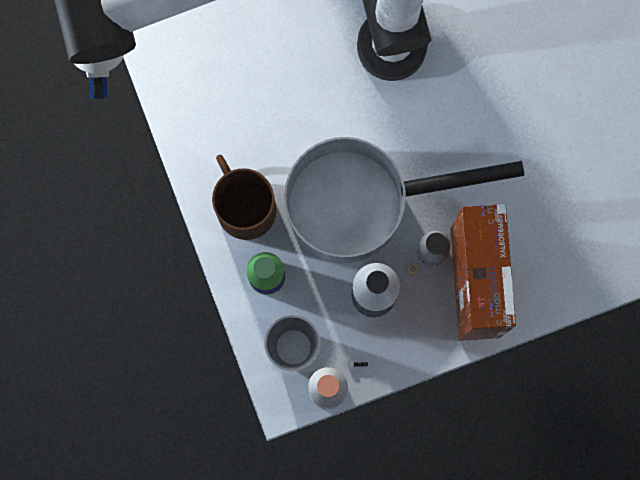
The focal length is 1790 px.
So how far away from us is the mug seen at (x=243, y=202) in this picture? No need to be exact. 9 feet.
From this vantage point, how far off is the bottle seen at (x=375, y=290)? No need to be exact. 8 feet.
depth from camera for the cup seen at (x=292, y=343)
No need to be exact. 8 feet.
